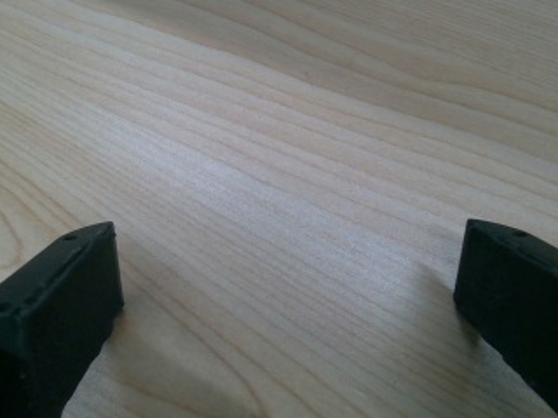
Question: In terms of depth, which comes first from the camera: the point at (x=257, y=230) or the point at (x=551, y=121)?
Answer: the point at (x=257, y=230)

Question: In terms of depth, which comes first from the camera: the point at (x=316, y=169) or the point at (x=330, y=35)?
Answer: the point at (x=316, y=169)

Question: In terms of depth, which comes first from the camera: the point at (x=321, y=61) or the point at (x=150, y=298)?
Answer: the point at (x=150, y=298)

Question: What's the camera depth reading for the point at (x=211, y=303) (centimeters)?
Answer: around 9.7 cm

Question: Not the pixel distance, the real one: how far is the point at (x=316, y=169) from the point at (x=150, y=298) (centimeters)?
Answer: around 6.1 cm

